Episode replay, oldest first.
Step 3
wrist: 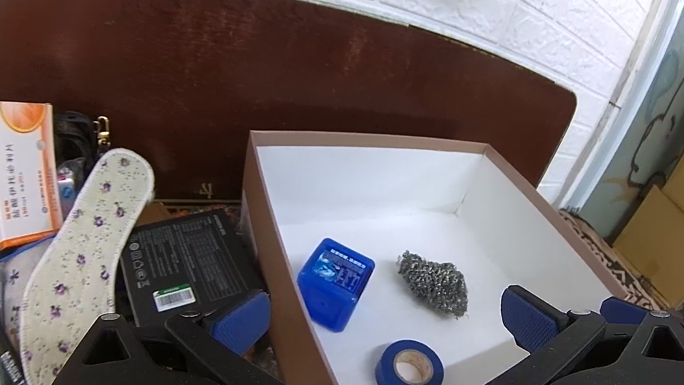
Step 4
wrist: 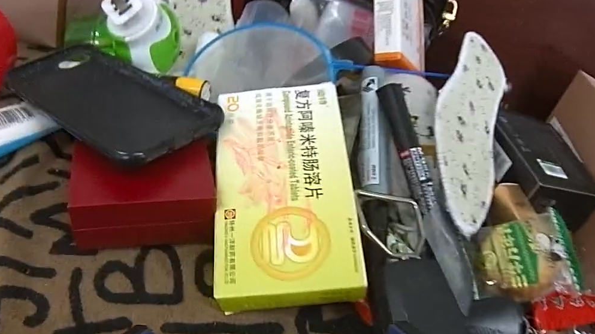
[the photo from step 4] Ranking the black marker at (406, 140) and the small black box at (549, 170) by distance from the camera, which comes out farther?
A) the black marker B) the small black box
B
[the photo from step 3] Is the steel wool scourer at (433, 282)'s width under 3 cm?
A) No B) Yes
A
